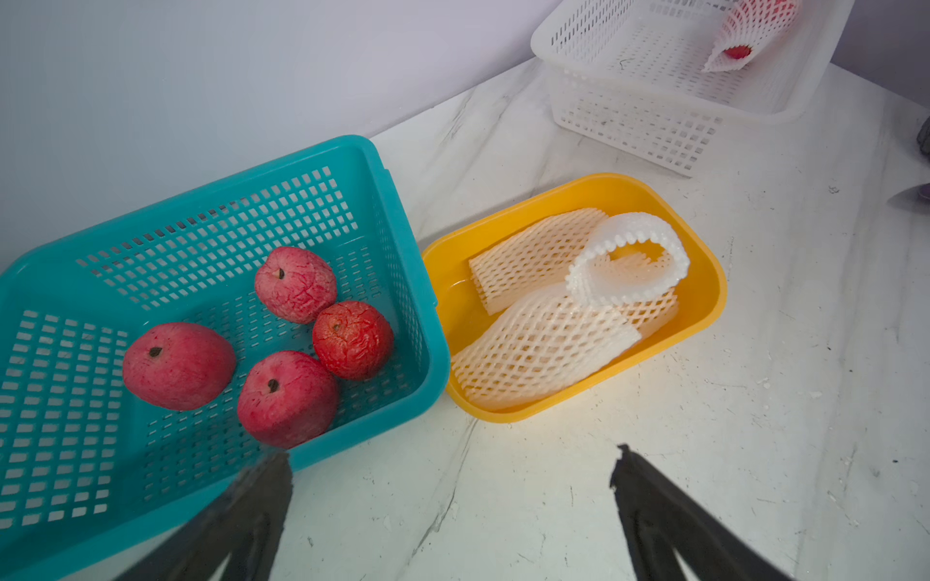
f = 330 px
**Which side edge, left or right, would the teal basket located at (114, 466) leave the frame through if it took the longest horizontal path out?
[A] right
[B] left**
A

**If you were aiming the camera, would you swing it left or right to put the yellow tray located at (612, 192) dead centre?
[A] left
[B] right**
B

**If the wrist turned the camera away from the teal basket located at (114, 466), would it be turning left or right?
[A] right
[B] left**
A

